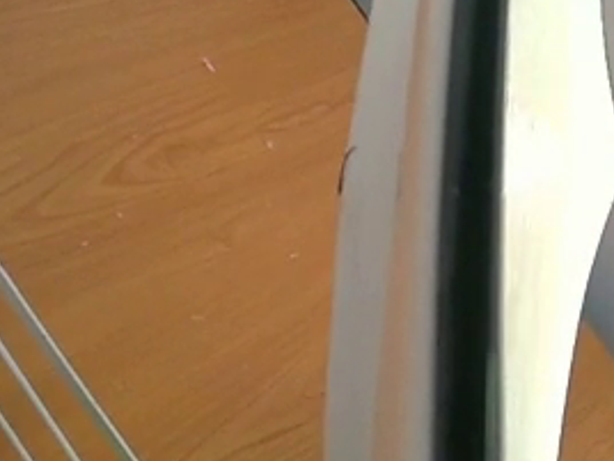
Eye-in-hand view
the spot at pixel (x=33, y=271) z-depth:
0.55 meters.
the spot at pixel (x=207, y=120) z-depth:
0.69 meters.
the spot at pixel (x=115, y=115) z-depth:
0.65 meters.
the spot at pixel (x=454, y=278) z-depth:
0.08 meters.
